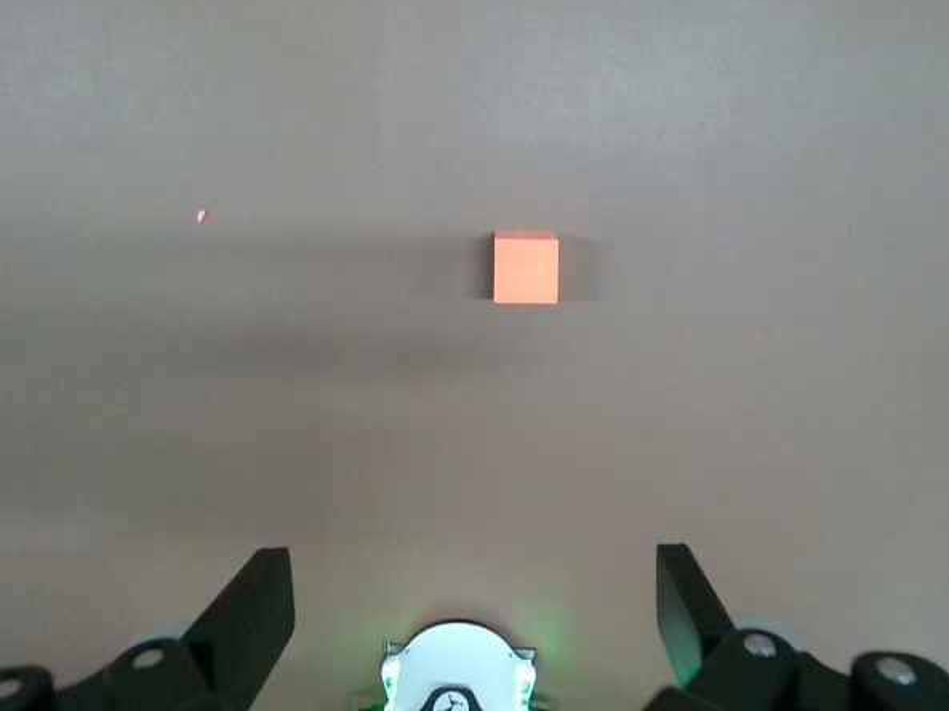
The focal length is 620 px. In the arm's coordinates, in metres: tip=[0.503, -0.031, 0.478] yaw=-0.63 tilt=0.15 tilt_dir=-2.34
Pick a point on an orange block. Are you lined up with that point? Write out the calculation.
Orange block: at (524, 253)
Going straight down, the gripper lands at: (508, 272)
Offset right in the picture ≈ 0.014 m
Offset up in the picture ≈ 0.018 m
Picture right, in the arm's axes = (cos(yaw), sin(yaw)) = (cos(-0.63), sin(-0.63)) = (0.808, -0.589)
Picture up, in the arm's axes = (-sin(yaw), cos(yaw)) = (0.589, 0.808)
Move = offset right × picture right + offset up × picture up = 0.014 × (0.808, -0.589) + 0.018 × (0.589, 0.808) = (0.022, 0.006) m
Target = tip + move = (0.503, -0.031) + (0.022, 0.006) = (0.525, -0.025) m
Distance to move = √(0.022² + 0.006²) = 0.023 m
Lined up (within 0.02 m)? 0.023 ≥ 0.02, so no
